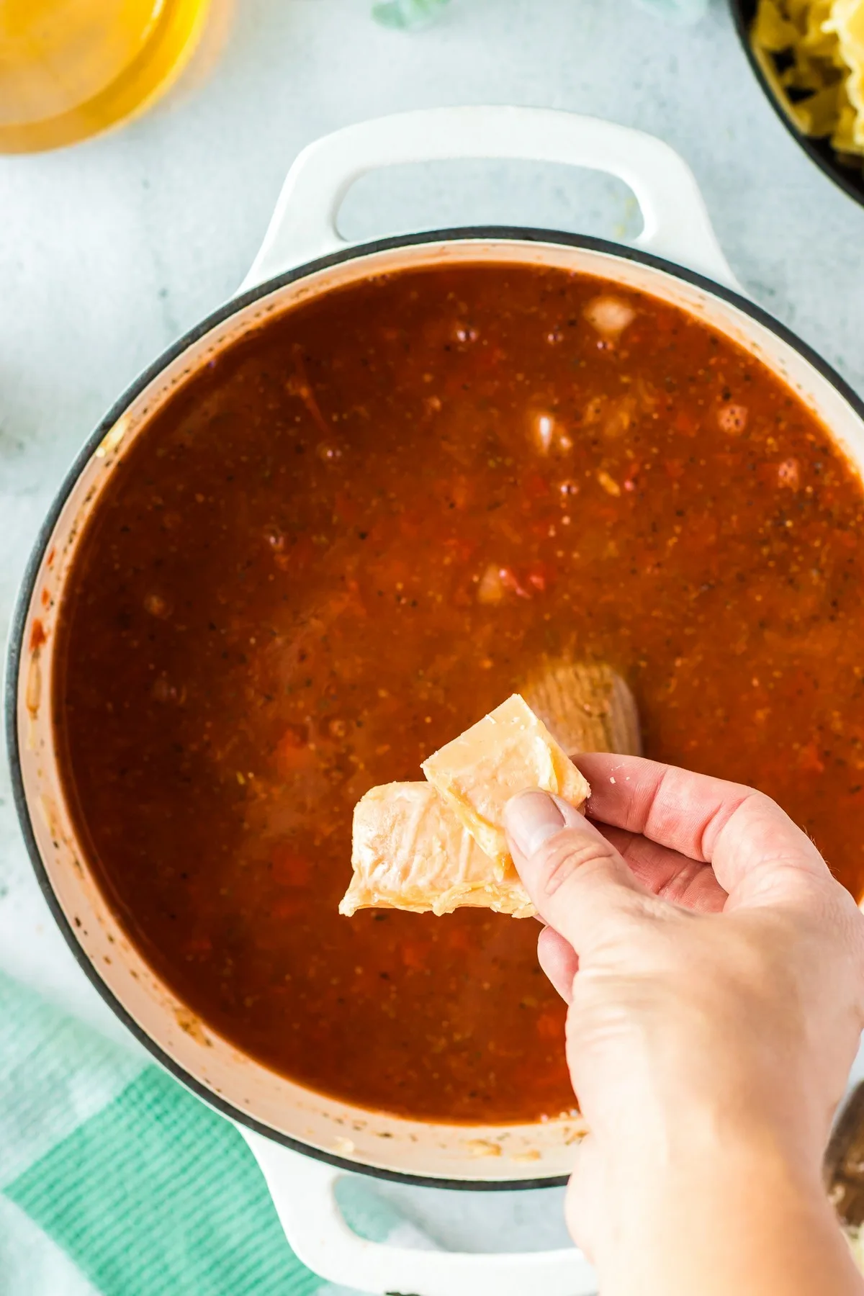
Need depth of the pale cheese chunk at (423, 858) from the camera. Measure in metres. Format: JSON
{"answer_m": 0.465}

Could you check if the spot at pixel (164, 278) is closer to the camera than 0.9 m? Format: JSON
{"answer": true}

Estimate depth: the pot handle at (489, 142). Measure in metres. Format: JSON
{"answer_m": 0.488}

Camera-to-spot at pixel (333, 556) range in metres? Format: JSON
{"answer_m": 0.531}

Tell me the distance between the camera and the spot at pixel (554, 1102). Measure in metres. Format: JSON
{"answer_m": 0.550}

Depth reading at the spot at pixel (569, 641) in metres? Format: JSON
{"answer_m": 0.533}

